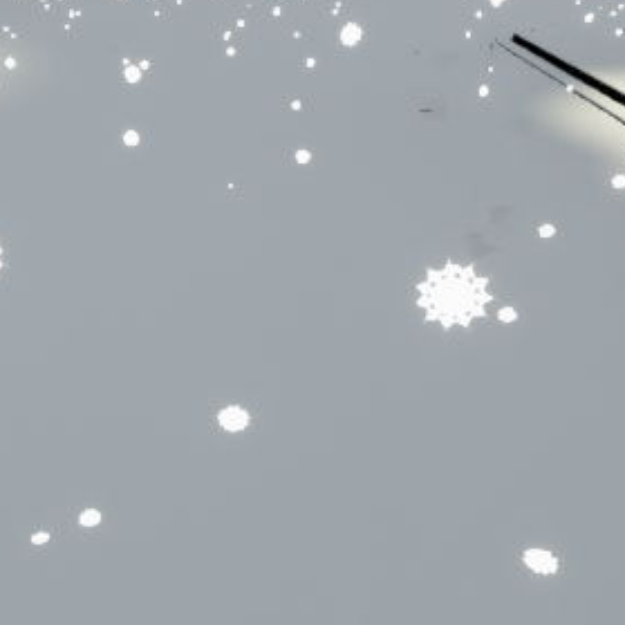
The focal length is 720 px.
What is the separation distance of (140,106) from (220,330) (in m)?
8.91

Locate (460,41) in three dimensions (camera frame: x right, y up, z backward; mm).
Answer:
(3867, 7466, -21986)

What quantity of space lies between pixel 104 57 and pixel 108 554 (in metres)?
16.9

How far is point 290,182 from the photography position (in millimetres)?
10922

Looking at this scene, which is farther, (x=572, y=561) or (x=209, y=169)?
(x=209, y=169)

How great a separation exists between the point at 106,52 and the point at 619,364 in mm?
16348

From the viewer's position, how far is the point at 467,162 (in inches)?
481

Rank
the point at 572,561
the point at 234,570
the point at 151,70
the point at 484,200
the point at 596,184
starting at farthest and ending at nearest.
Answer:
the point at 151,70
the point at 596,184
the point at 484,200
the point at 572,561
the point at 234,570

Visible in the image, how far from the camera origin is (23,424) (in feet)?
17.8

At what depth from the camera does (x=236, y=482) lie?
5.11 m

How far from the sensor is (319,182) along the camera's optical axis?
11.0 metres

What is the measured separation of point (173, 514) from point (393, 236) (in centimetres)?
550

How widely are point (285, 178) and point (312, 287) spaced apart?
3.59 meters

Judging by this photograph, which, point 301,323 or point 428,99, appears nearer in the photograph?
point 301,323

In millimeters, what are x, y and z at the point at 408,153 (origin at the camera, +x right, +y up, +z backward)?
(1438, 2531, -12476)

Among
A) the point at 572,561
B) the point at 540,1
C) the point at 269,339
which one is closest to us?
the point at 572,561

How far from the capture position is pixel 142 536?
14.9 ft

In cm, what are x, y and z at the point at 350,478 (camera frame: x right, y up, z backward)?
(25, -124, -531)

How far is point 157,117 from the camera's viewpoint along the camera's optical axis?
1374 centimetres

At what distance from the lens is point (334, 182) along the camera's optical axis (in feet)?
36.2

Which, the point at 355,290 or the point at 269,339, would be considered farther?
the point at 355,290

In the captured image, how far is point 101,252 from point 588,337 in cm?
531

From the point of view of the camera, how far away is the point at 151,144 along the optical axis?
40.1ft
